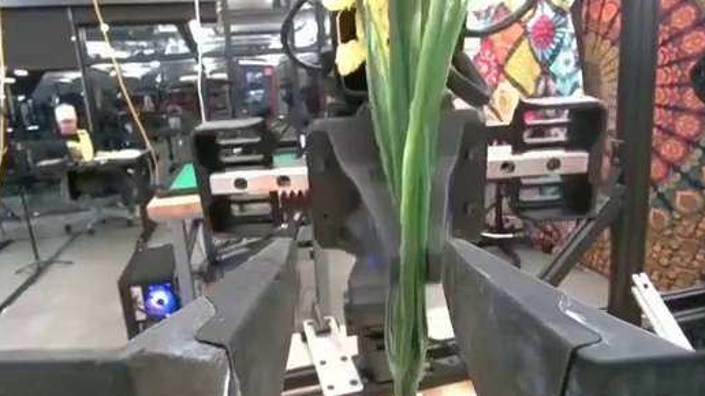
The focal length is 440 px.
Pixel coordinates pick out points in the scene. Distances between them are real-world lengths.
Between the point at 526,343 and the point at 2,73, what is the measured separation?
4.58 m

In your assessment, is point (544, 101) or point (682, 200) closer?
point (544, 101)

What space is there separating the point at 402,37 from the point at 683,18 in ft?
8.48

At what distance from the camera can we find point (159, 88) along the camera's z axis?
393.9 centimetres

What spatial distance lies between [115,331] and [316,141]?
2.69m

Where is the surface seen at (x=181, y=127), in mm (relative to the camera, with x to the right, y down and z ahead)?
(-1618, -664, 4060)

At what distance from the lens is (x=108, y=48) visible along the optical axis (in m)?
3.76

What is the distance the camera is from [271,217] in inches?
8.71

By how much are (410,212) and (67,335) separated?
9.361ft

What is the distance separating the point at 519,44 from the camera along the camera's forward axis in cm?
296.5

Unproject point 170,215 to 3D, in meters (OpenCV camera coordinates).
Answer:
(-0.716, 0.066, 1.698)

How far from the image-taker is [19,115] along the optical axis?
3.51 meters

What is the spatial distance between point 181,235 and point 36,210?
2930 millimetres

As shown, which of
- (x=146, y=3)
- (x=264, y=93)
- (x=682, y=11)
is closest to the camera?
(x=682, y=11)

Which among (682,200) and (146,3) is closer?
(682,200)

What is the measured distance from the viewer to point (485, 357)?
86 millimetres

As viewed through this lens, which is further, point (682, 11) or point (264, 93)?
point (264, 93)

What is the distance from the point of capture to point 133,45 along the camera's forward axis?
382.0 cm

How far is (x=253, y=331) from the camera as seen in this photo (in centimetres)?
6.8

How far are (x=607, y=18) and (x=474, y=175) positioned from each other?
268.8cm

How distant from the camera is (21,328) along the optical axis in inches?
96.79

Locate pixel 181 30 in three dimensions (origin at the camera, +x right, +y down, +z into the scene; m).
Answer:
(-1.579, -1.540, 3.926)

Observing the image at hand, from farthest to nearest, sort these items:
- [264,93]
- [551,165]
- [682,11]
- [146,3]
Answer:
[146,3]
[264,93]
[682,11]
[551,165]
